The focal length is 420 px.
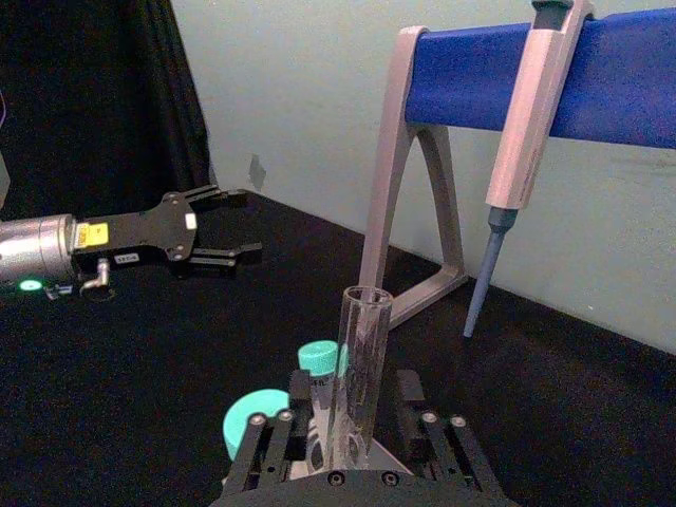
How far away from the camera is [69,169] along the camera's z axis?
0.836 meters

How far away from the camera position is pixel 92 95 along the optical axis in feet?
2.707

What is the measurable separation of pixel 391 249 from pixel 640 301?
293 mm

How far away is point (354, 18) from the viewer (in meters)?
0.506

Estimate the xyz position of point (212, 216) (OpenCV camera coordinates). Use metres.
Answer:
(-0.228, -0.070, 0.772)

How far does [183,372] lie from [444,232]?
303 mm

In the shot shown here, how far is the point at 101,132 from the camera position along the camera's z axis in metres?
0.854

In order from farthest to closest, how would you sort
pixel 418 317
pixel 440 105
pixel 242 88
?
pixel 242 88 > pixel 418 317 > pixel 440 105

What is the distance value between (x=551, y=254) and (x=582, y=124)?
0.207 m

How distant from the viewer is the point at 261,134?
2.538 feet

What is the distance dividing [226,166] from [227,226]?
0.273 m

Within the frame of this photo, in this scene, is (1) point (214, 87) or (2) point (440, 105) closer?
(2) point (440, 105)

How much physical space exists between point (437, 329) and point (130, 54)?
0.834m

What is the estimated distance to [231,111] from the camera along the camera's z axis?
825 millimetres

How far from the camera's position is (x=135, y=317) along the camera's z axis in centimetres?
48.3

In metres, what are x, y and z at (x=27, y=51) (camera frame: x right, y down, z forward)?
(-0.555, -0.366, 0.744)

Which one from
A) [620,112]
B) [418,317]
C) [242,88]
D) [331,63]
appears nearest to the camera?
[620,112]

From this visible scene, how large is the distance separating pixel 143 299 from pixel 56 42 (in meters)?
0.584

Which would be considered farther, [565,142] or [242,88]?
[242,88]

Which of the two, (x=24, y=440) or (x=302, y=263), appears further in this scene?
(x=302, y=263)

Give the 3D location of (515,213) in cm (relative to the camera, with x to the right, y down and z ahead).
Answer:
(11.6, -2.6, 26.6)

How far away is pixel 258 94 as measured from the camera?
28.84 inches

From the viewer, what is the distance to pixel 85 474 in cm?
30.0
